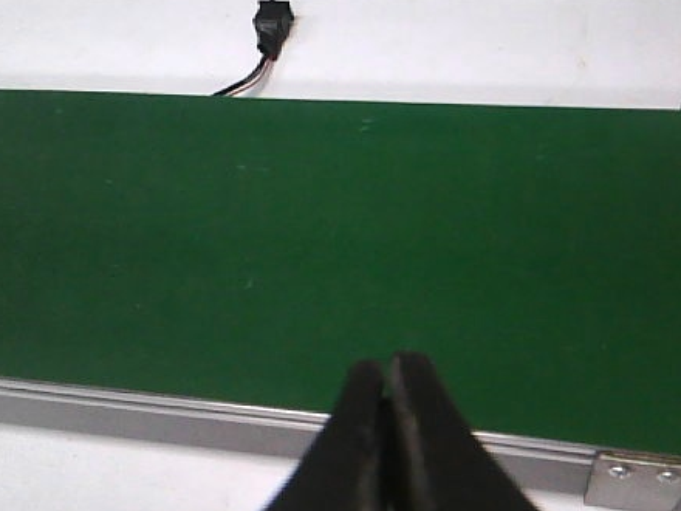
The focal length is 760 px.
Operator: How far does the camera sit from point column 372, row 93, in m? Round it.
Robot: Point column 372, row 93 sits about 0.45 m away.
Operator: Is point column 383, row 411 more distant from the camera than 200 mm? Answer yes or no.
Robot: no
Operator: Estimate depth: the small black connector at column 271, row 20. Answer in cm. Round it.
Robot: Looks like 47 cm.
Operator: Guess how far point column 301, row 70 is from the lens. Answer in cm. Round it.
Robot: 47 cm, roughly.
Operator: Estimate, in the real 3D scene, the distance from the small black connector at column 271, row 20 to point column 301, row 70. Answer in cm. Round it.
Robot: Straight line: 4 cm.
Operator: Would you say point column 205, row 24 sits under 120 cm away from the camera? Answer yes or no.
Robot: yes
